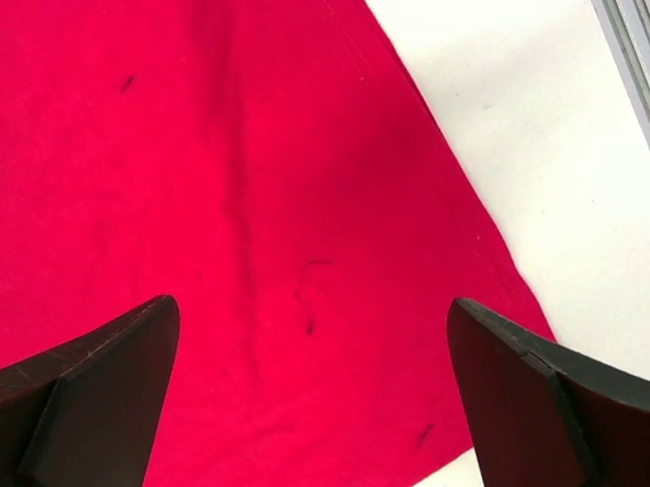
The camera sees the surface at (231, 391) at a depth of 13.3 in.
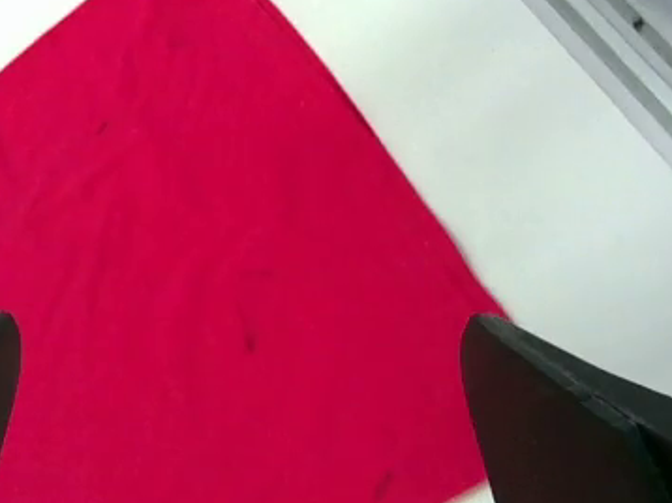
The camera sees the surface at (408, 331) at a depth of 17.8 in.
